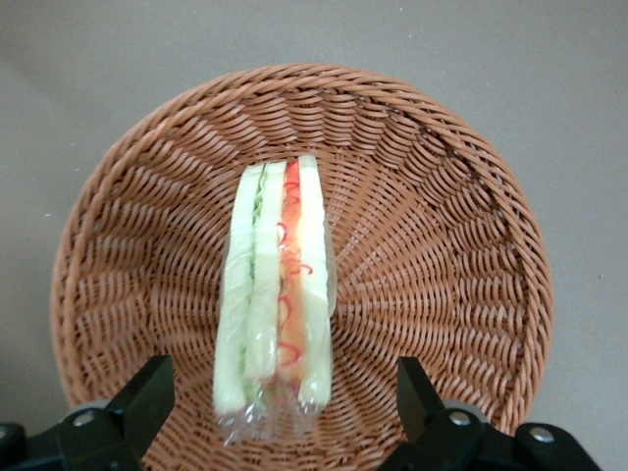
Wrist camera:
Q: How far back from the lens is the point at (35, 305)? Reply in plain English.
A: Looking through the camera, the point at (35, 305) is about 27.2 centimetres away.
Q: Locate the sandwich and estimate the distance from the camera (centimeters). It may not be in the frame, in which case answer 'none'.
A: (280, 293), 17.1 centimetres
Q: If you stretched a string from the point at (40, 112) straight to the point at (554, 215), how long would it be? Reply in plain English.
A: The Euclidean distance from the point at (40, 112) to the point at (554, 215) measures 37.2 centimetres.
